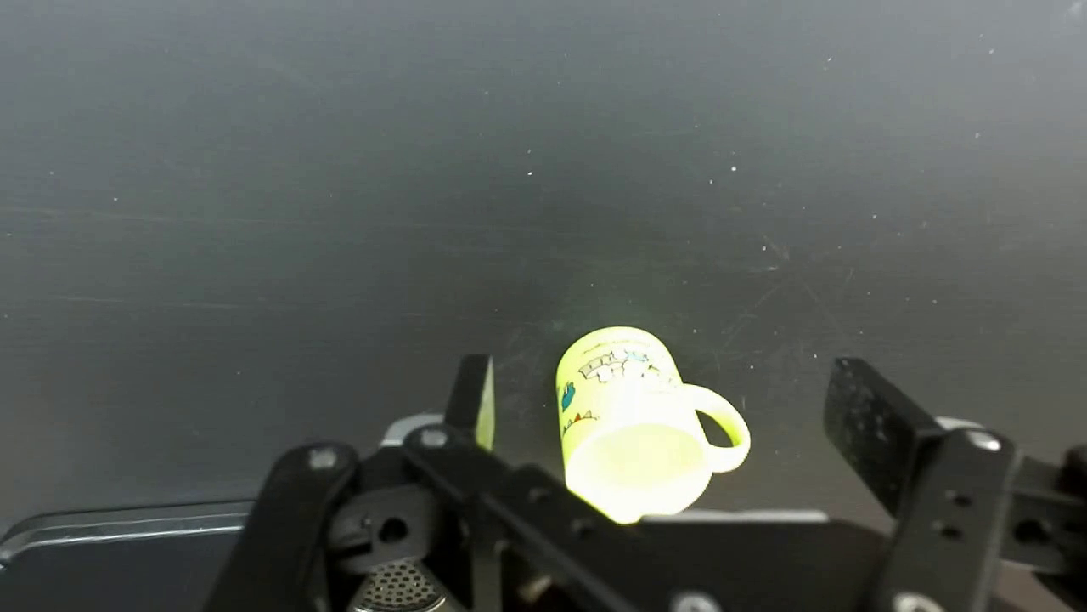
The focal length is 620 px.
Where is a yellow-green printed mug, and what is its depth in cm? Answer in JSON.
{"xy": [623, 417], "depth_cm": 34.1}
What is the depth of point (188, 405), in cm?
43.4
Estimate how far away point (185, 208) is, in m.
0.360
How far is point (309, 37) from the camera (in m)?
0.318
